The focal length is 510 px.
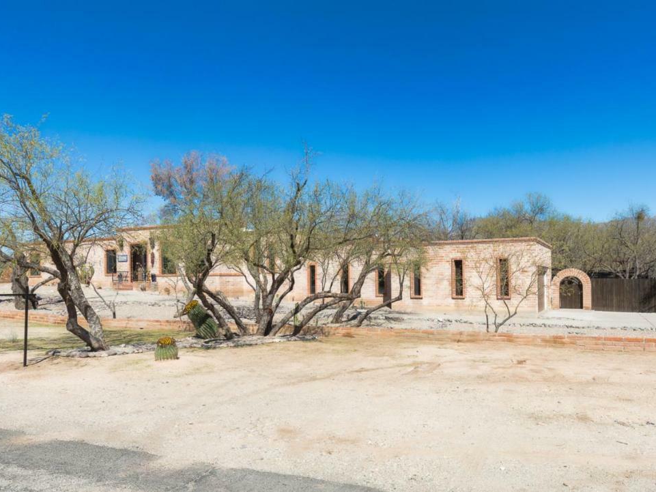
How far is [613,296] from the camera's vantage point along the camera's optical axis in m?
26.4

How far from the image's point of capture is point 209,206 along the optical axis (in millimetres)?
12172

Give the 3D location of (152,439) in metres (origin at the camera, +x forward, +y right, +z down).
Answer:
(5.68, -1.88, 2.09)

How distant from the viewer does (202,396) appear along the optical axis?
764cm

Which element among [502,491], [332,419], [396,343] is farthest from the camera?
[396,343]

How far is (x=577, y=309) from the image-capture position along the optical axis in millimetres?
26884

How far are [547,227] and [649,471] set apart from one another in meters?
38.0

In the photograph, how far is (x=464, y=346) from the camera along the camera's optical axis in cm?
1202

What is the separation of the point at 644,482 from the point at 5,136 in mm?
10507

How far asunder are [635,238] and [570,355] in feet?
97.6

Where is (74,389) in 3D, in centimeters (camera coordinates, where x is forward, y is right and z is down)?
(815, -385, 219)

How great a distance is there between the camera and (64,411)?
6897 mm

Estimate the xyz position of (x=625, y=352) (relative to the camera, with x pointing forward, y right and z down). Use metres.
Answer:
(10.68, 6.48, 2.32)

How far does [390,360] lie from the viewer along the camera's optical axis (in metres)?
10.4

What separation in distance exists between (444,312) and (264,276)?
12762 millimetres

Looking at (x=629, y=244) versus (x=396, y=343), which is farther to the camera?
(x=629, y=244)

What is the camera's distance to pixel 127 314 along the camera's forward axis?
849 inches

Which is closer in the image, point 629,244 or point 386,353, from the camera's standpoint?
point 386,353

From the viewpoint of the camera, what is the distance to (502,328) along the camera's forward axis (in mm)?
18599

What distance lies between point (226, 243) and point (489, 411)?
301 inches

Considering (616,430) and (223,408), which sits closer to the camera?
(616,430)

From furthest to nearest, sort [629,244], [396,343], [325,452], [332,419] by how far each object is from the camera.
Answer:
[629,244] → [396,343] → [332,419] → [325,452]

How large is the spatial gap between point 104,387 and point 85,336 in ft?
10.4
